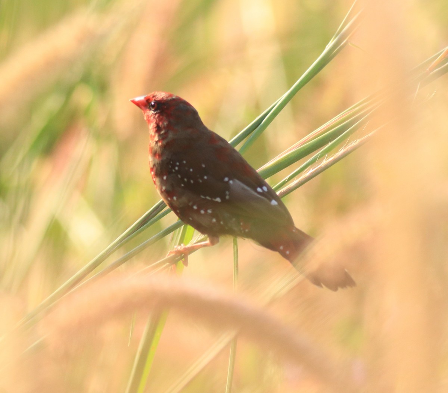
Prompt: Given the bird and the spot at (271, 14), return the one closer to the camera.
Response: The bird.

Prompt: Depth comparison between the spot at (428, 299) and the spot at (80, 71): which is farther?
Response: The spot at (80, 71).

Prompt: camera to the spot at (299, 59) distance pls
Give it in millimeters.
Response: ~348 millimetres.

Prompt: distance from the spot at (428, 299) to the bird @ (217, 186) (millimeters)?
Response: ~140 millimetres.

